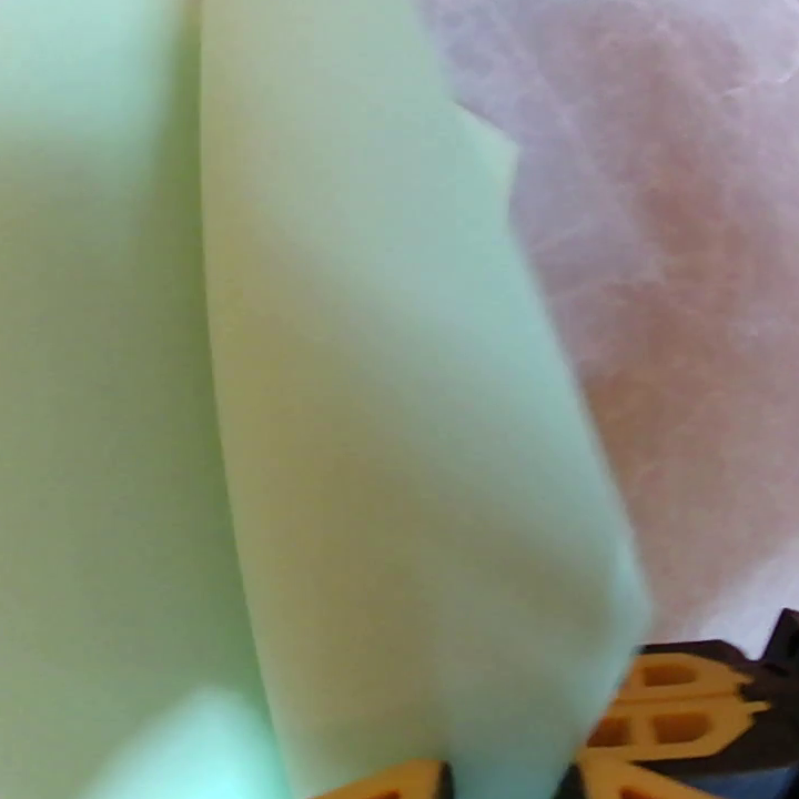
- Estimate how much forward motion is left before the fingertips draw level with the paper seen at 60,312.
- 2.1 centimeters
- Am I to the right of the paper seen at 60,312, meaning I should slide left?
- Yes
